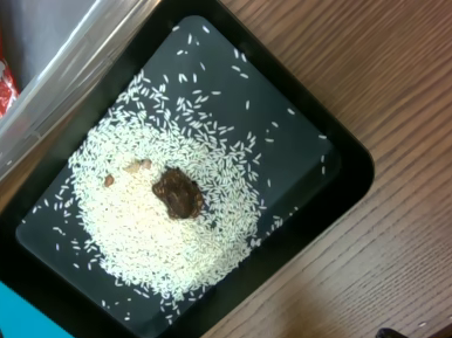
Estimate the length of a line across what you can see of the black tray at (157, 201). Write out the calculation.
Physical span: about 27.8 cm
Edge pixels: (45, 313), (287, 73)
Span in the image = sqrt((287 - 45)^2 + (313 - 73)^2) = 341 px
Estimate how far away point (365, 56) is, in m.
0.271
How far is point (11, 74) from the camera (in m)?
0.277
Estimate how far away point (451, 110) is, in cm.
27.9
